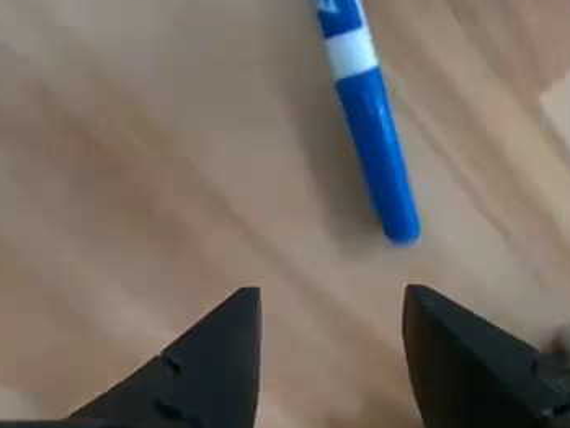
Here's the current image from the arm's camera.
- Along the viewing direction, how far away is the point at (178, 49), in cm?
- about 13.7 centimeters
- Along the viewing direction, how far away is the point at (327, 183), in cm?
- about 15.3 centimeters
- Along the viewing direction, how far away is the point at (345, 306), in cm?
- about 16.4 centimeters
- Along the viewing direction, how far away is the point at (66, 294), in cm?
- about 15.0 centimeters
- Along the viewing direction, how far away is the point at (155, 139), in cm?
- about 14.2 centimeters
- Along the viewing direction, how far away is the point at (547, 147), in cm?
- about 16.0 centimeters
